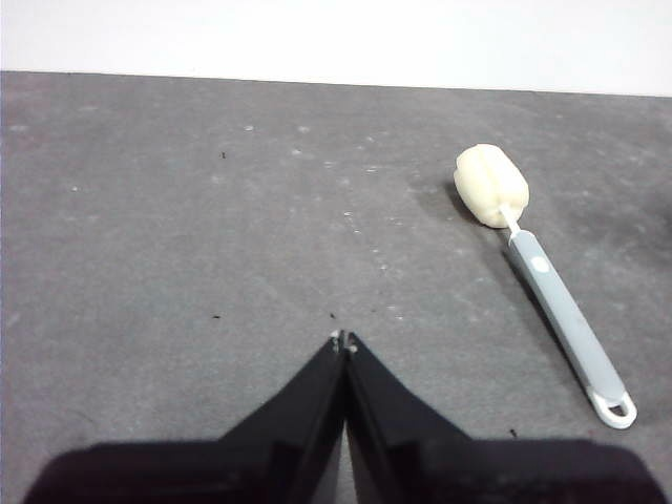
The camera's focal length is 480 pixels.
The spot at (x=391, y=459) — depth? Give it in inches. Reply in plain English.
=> Roughly 2.8 inches.
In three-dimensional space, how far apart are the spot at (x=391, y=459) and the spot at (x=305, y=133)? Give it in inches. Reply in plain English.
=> Just about 20.9 inches.
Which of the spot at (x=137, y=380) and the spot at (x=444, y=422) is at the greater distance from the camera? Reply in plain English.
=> My answer is the spot at (x=137, y=380).
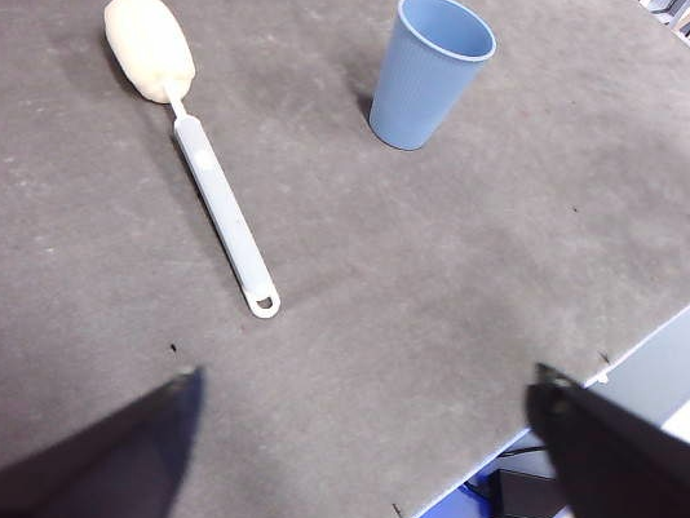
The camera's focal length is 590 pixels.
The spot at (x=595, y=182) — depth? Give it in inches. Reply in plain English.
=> Roughly 23.4 inches.
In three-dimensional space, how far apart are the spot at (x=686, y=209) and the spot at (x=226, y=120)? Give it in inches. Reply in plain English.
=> Just about 19.1 inches.
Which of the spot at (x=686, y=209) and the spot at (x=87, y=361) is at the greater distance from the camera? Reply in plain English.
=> My answer is the spot at (x=686, y=209).
